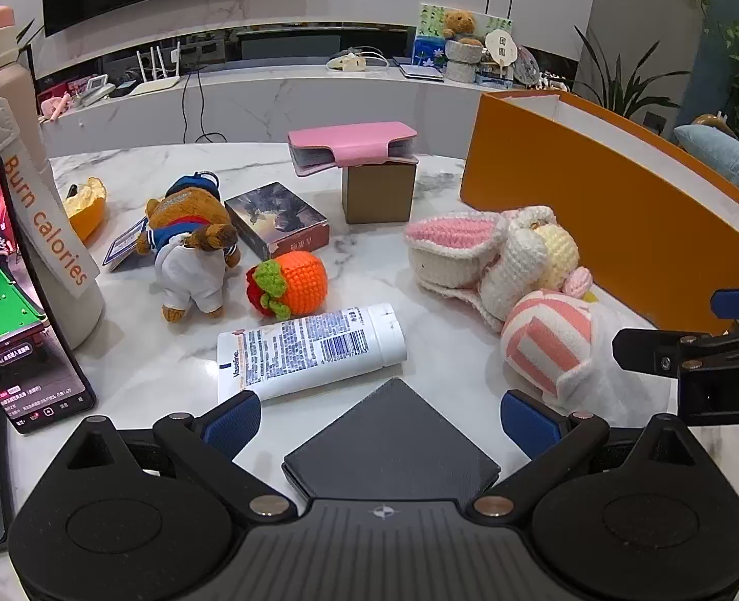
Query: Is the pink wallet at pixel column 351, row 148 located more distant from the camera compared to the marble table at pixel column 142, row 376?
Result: Yes
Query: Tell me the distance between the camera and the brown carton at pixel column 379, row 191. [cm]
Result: 31 centimeters
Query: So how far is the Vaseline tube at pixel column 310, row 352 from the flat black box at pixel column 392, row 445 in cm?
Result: 7 centimeters
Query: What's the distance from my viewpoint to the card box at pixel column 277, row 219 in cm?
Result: 29 centimeters
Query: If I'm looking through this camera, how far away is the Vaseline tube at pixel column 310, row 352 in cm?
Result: 21 centimeters
